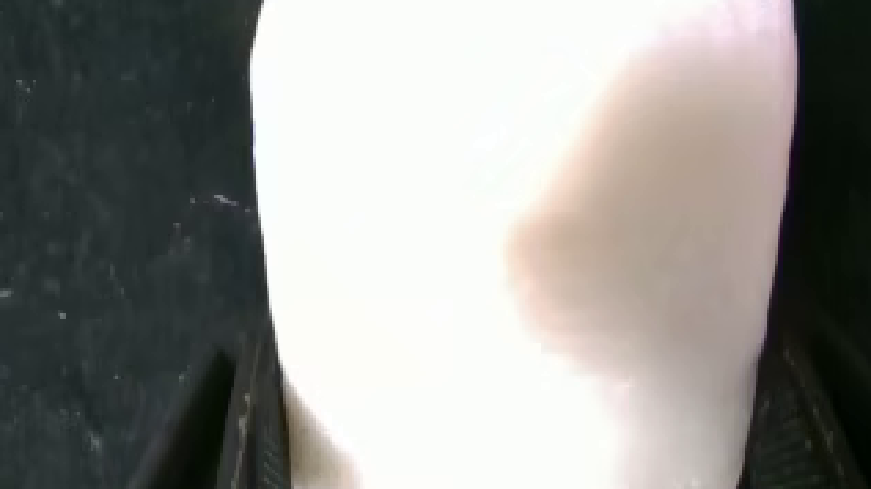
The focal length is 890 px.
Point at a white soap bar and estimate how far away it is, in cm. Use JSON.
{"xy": [523, 94], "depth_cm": 9.2}
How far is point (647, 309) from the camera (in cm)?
10.2
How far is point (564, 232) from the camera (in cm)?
9.7
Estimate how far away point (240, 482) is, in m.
0.095
